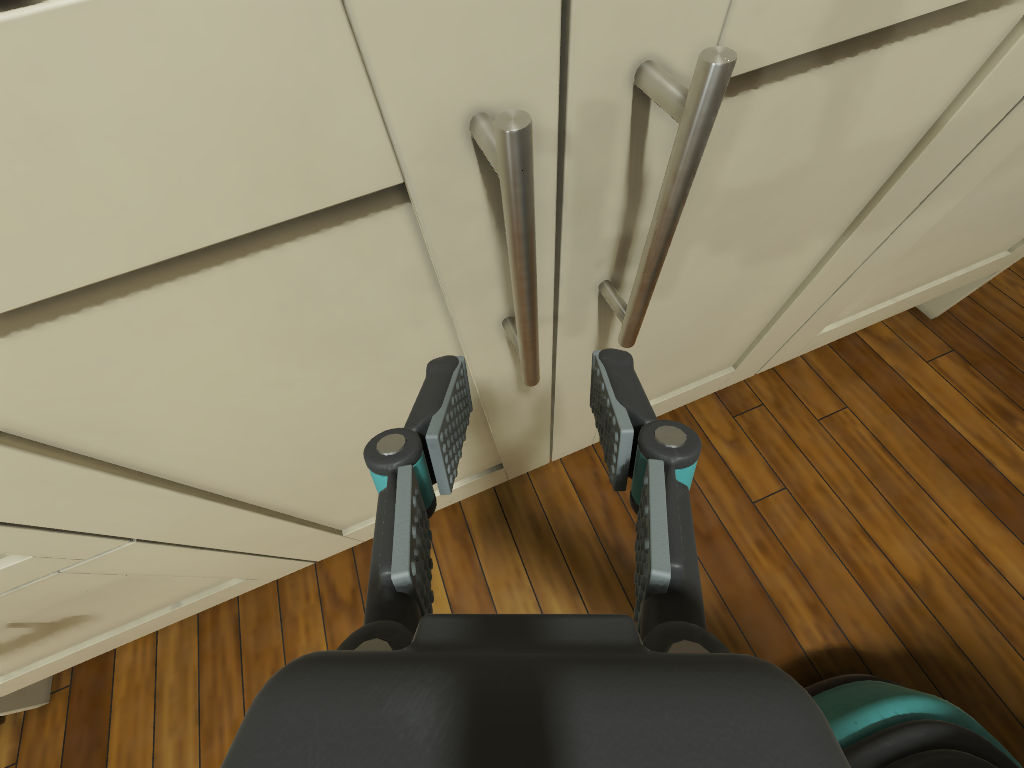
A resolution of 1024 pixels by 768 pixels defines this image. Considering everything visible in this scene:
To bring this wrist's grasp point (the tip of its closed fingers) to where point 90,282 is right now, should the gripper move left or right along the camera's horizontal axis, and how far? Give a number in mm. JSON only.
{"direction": "left", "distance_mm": 165}

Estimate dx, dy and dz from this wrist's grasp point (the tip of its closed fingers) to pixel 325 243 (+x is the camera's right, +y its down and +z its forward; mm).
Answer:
(-91, -71, 44)

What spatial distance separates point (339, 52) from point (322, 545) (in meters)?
0.542

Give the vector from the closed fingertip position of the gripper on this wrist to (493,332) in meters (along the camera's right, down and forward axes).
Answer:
(-0.019, -0.042, 0.137)

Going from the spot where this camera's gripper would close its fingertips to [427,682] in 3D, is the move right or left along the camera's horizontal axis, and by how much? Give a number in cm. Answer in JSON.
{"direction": "left", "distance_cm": 1.6}

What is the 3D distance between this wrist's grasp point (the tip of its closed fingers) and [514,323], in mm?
134

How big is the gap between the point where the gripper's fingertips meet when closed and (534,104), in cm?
12.0

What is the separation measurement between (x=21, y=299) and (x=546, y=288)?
0.764 ft

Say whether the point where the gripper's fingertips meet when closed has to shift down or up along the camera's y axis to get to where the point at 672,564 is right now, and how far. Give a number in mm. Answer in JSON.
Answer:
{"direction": "down", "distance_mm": 27}

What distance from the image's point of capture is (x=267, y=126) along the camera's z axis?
13.0 cm

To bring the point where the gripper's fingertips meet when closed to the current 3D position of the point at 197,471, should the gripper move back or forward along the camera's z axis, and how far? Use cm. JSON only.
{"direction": "forward", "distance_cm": 15.1}

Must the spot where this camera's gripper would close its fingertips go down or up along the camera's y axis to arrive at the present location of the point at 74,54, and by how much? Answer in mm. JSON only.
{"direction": "up", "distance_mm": 92}

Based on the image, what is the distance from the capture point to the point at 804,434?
0.755 metres

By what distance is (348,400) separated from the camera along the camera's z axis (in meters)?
0.287

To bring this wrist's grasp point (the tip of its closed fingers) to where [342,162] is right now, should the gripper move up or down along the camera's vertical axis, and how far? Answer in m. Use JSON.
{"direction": "up", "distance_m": 0.089}

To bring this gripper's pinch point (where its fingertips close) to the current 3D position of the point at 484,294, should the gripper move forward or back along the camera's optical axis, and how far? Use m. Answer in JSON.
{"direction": "forward", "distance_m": 0.101}

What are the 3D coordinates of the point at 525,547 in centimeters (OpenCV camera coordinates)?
(2.4, 29.1, 70.0)

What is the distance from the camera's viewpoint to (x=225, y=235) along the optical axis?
153 millimetres

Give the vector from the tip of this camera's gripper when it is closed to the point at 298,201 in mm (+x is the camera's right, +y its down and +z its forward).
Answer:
(-89, -77, 17)

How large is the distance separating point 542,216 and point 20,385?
258 millimetres
